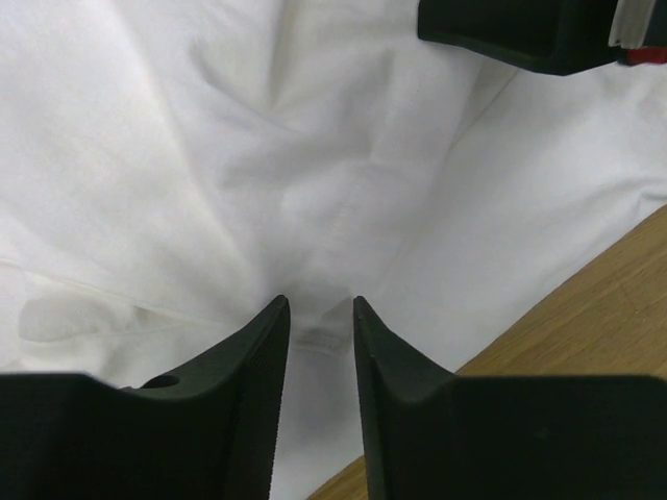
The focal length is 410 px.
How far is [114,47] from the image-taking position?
0.134 metres

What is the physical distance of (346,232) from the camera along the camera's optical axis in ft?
0.510

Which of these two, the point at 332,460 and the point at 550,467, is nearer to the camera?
the point at 550,467

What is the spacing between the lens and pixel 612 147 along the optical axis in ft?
0.580

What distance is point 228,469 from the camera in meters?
0.066

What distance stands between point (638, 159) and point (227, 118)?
17.6 cm

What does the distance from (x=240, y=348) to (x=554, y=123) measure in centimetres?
15.8

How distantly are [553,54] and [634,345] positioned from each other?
16.2 cm

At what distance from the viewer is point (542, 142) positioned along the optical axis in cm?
17.1

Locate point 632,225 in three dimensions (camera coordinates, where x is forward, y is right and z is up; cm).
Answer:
(18.1, 13.3, 1.3)

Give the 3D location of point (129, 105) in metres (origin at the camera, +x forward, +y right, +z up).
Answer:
(0.137, -0.070, 0.050)

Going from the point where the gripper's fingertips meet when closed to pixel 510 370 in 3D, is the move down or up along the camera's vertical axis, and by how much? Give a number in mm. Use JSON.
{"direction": "down", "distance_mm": 32}

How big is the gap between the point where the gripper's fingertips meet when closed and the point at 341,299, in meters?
0.014

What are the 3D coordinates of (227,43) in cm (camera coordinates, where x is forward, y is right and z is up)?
(13.6, -3.6, 7.1)

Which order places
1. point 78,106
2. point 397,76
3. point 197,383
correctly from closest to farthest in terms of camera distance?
point 197,383, point 78,106, point 397,76

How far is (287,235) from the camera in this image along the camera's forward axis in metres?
0.151

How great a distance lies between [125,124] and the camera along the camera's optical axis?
137 millimetres

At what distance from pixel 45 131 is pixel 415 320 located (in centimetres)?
14.9

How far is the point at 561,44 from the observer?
0.085 m

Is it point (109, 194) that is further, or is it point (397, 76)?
point (397, 76)

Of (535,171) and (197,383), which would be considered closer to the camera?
(197,383)

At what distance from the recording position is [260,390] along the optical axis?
0.091 metres

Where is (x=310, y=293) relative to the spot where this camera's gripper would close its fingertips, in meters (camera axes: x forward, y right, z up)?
(0.008, -0.004, 0.004)

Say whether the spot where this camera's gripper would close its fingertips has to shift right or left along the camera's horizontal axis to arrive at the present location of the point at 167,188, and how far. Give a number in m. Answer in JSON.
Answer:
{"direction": "left", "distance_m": 0.052}

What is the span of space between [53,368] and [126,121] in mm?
90

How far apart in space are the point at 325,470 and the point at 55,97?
0.169 metres

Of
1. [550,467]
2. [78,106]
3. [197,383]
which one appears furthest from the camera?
[78,106]
